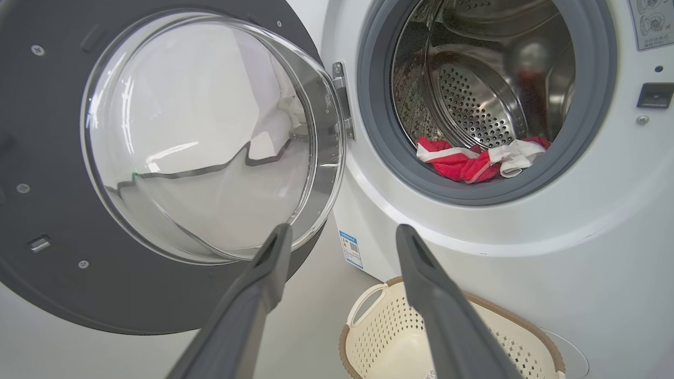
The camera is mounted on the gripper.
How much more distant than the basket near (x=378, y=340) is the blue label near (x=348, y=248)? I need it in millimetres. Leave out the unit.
202
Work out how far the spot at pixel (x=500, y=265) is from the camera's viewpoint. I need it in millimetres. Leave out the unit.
396
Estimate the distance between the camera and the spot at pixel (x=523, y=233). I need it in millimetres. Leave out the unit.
366
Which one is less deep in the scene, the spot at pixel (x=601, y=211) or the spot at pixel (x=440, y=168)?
spot at pixel (x=601, y=211)
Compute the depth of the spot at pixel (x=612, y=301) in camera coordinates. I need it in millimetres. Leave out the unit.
299
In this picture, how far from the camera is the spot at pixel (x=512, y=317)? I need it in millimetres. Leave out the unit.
402
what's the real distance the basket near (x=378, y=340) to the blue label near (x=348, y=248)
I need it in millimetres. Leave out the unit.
255
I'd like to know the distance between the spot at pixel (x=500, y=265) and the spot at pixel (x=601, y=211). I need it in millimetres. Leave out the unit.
151
